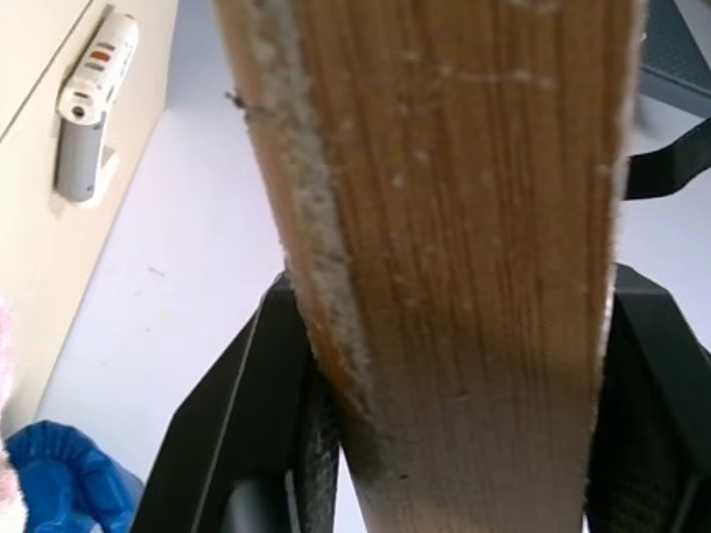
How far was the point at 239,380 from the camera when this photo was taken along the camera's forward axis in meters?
0.07

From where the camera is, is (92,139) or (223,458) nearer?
(223,458)

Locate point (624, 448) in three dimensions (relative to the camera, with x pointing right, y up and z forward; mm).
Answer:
(29, -19, 68)

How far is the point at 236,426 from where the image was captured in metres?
0.06

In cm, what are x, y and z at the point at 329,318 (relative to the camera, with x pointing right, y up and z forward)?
(-0.2, -0.5, 6.1)

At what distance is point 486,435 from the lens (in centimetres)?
6.8

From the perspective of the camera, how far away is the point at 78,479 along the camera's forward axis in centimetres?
48.8

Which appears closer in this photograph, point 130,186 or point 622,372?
point 622,372

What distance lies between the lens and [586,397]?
6.3 cm

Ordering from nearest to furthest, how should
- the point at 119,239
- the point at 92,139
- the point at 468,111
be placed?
the point at 468,111 < the point at 92,139 < the point at 119,239

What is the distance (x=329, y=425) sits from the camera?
72 mm

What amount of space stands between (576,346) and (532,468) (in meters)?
0.02

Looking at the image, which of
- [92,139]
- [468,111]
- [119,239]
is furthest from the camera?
[119,239]

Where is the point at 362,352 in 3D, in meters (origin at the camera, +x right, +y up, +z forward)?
(0.001, -0.008, 0.063)

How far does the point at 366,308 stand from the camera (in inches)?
2.37

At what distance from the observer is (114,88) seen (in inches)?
19.67

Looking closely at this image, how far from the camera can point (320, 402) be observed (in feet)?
0.22

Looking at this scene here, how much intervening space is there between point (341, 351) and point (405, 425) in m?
0.01

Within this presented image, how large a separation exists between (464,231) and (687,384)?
0.093 ft

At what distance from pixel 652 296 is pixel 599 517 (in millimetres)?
29

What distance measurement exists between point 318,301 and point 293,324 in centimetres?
1.2

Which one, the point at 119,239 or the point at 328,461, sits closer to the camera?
the point at 328,461
